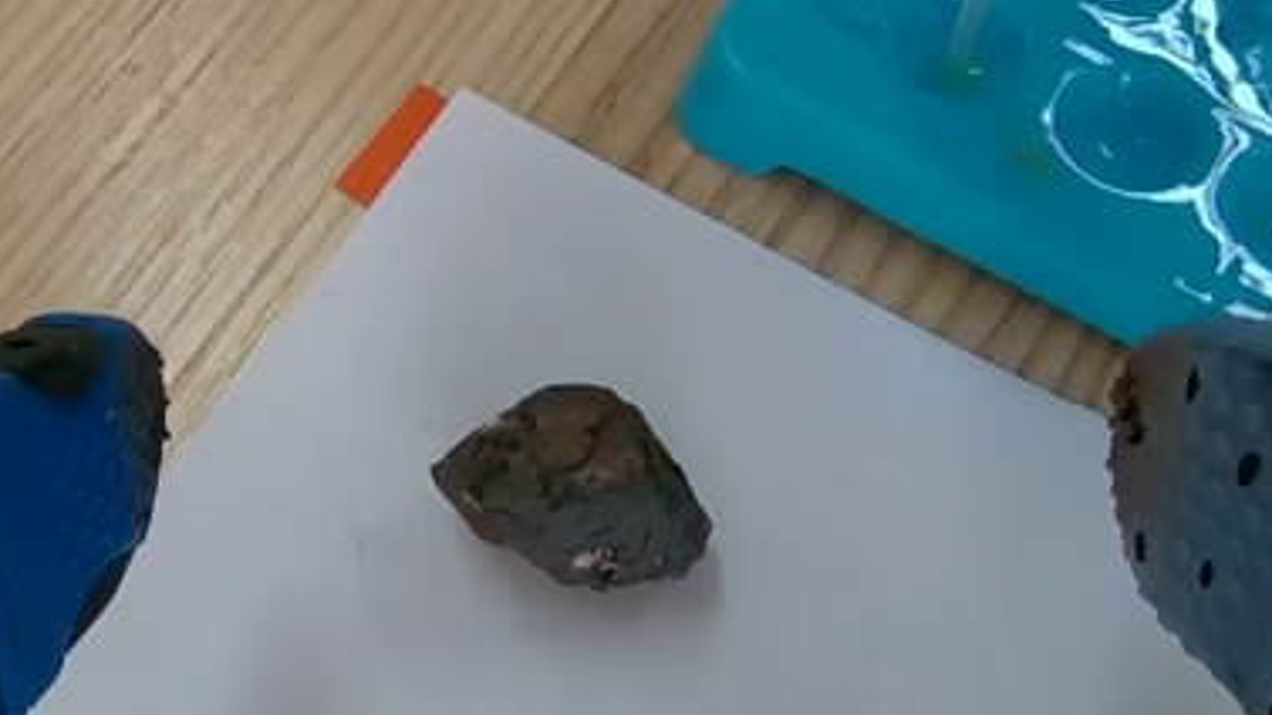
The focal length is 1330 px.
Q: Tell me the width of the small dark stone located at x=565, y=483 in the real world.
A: 18mm
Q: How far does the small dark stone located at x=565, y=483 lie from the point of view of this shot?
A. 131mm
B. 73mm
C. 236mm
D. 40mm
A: A
